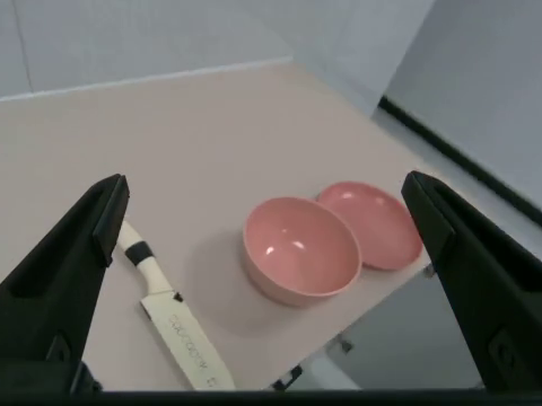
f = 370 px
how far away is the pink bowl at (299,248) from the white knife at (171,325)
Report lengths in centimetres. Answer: 20.6
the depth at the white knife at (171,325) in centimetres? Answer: 39.9
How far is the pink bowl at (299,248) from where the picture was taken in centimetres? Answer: 52.1
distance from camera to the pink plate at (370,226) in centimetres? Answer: 61.8
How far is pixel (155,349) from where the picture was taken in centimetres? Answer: 38.6
